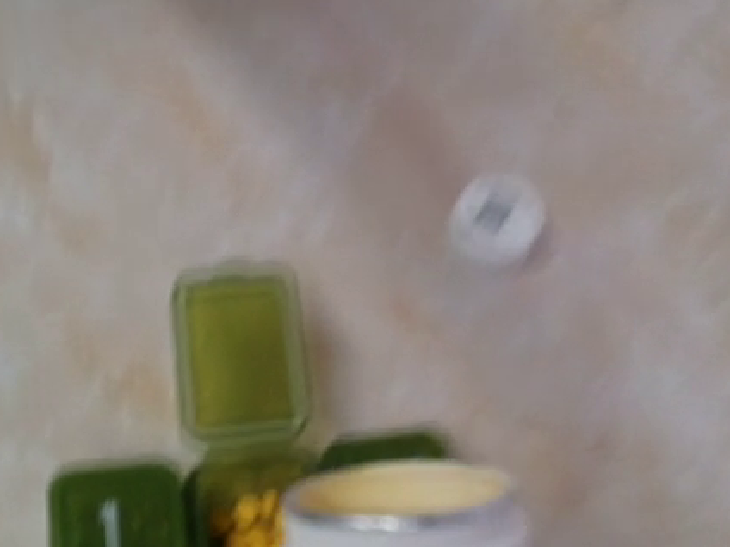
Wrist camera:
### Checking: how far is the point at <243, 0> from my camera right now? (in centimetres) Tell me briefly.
The point at <243, 0> has a depth from the camera of 30.5 centimetres.

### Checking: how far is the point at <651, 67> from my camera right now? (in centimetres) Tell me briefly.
The point at <651, 67> has a depth from the camera of 31.1 centimetres.

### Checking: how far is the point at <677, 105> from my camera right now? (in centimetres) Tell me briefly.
The point at <677, 105> has a depth from the camera of 30.2 centimetres.

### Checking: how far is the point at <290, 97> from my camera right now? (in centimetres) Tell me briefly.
The point at <290, 97> has a depth from the camera of 28.1 centimetres.

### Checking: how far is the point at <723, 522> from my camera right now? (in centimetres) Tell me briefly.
The point at <723, 522> has a depth from the camera of 21.4 centimetres.

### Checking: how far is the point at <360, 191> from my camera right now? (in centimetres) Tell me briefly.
The point at <360, 191> has a depth from the camera of 26.2 centimetres.

